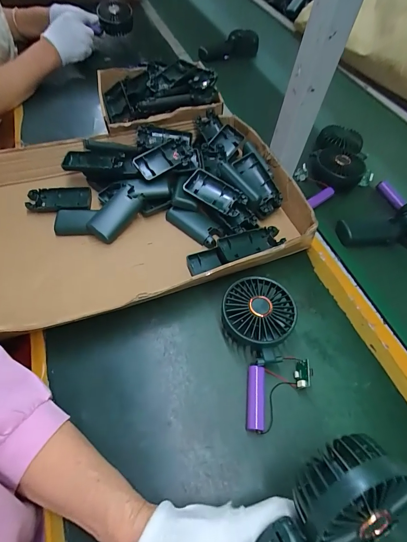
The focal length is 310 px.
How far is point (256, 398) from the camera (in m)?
0.331
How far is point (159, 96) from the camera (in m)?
0.549
